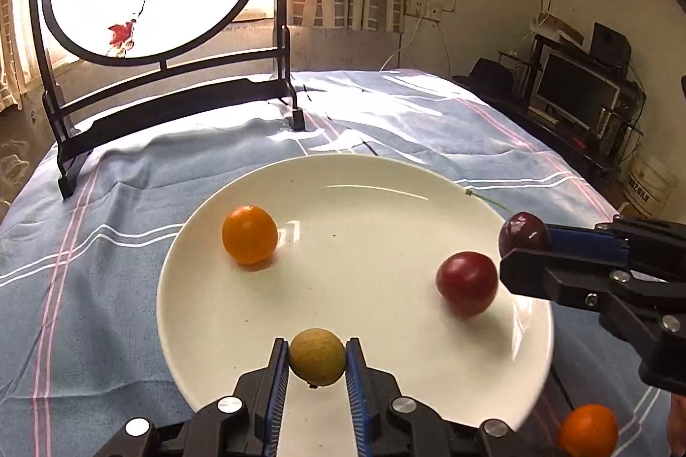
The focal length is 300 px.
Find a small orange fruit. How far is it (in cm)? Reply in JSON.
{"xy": [249, 234], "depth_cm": 19.6}
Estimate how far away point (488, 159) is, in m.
0.355
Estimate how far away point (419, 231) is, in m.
0.237
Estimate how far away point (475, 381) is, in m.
0.155
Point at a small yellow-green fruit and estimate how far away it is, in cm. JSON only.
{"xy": [316, 363], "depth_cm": 11.0}
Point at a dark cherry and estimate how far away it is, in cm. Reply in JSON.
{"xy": [521, 233], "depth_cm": 10.1}
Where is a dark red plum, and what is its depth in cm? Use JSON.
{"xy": [467, 283], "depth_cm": 16.5}
